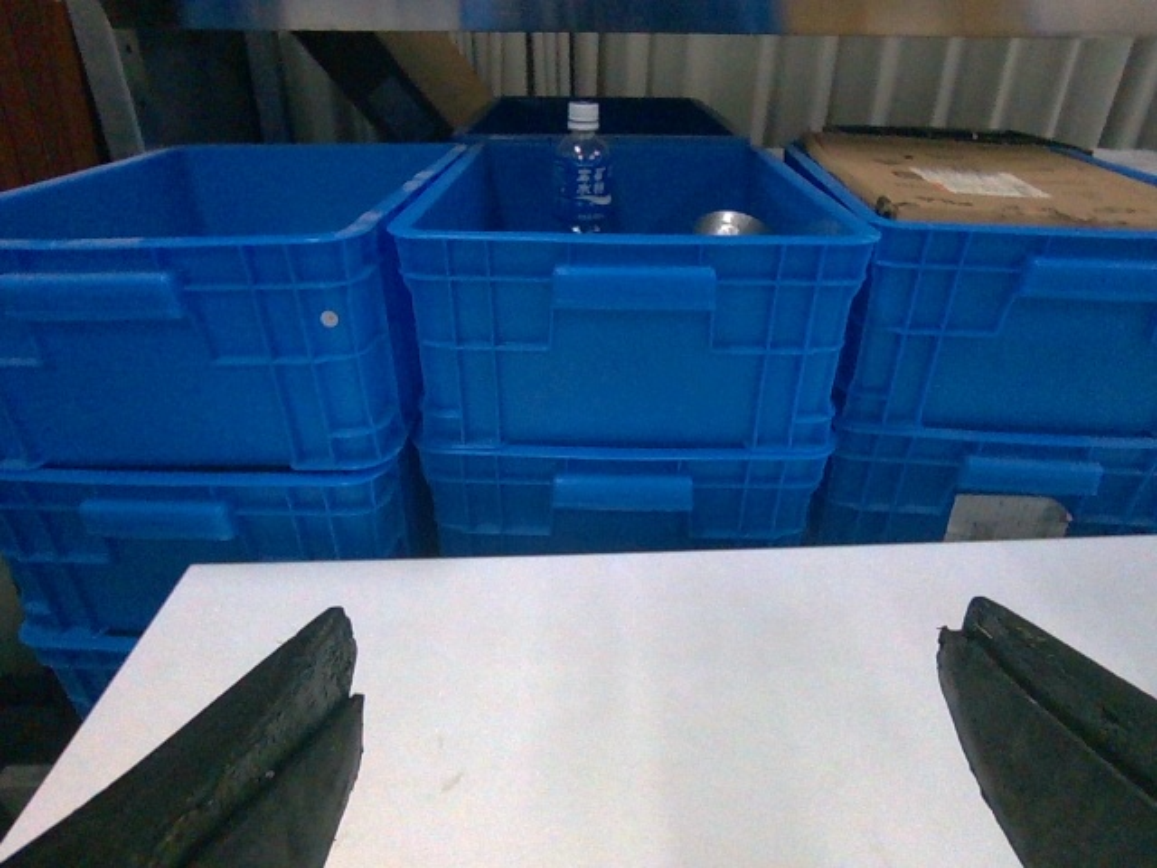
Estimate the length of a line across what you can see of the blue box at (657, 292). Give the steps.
True span: about 28.7 cm
Edges: (413, 292), (854, 292)
Span in pixels = 854 - 413 = 441 px
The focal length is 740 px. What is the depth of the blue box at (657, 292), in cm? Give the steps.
Depth = focal length * true span / span in pixels = 740 * 28.7 / 441 = 48.2 cm
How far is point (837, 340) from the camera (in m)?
0.497
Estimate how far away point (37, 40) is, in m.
0.707
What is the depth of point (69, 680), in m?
0.602
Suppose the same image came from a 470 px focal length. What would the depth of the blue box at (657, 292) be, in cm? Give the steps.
Depth = focal length * true span / span in pixels = 470 * 28.7 / 441 = 30.6 cm
